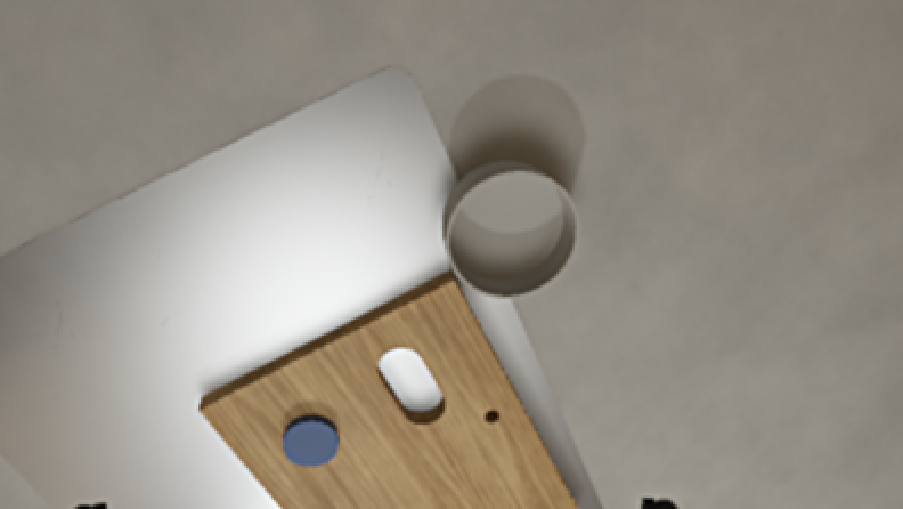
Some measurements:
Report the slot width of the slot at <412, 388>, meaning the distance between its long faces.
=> 2.4 cm
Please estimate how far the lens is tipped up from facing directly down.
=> 24°
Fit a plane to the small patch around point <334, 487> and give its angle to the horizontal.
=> 0°
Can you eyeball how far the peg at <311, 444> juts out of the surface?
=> 0.7 cm
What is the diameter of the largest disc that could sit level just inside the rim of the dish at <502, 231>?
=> 6.1 cm
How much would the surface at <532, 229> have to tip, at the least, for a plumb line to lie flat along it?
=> 90°
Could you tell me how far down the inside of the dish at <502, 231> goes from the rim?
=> 1.8 cm
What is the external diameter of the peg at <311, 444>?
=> 3.0 cm
